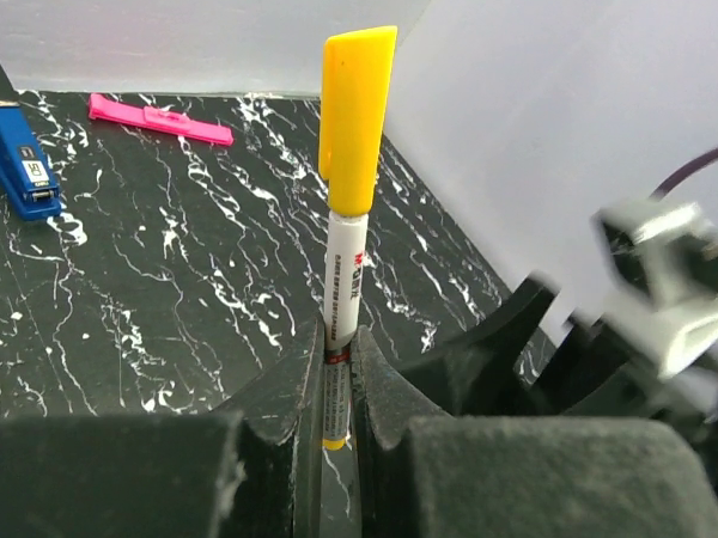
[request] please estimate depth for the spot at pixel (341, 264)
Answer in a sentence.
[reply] The spot at pixel (341, 264) is at a depth of 12.4 cm.
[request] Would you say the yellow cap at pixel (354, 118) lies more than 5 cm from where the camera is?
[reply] Yes
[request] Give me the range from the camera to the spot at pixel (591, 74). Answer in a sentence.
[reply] The spot at pixel (591, 74) has a depth from the camera of 63.3 cm.
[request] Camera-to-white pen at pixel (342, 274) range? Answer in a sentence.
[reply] In camera coordinates, the white pen at pixel (342, 274) has a depth of 12.6 cm.
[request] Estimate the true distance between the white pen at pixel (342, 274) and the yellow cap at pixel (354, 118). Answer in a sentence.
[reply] Between the white pen at pixel (342, 274) and the yellow cap at pixel (354, 118), the distance is 4.1 cm.
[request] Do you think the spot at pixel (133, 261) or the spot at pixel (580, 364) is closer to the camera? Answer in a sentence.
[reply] In the depth comparison of the spot at pixel (133, 261) and the spot at pixel (580, 364), the closer one is the spot at pixel (580, 364).
